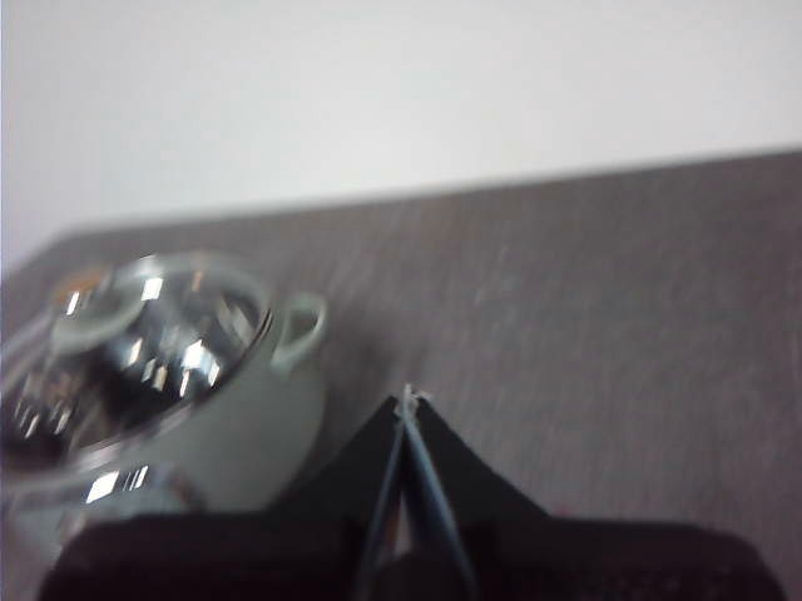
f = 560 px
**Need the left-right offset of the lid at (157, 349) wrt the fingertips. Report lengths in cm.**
Left by 22.5 centimeters.

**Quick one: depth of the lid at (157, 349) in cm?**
50.5 centimeters.

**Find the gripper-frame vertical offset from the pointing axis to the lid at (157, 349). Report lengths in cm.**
Down by 15.3 centimeters.

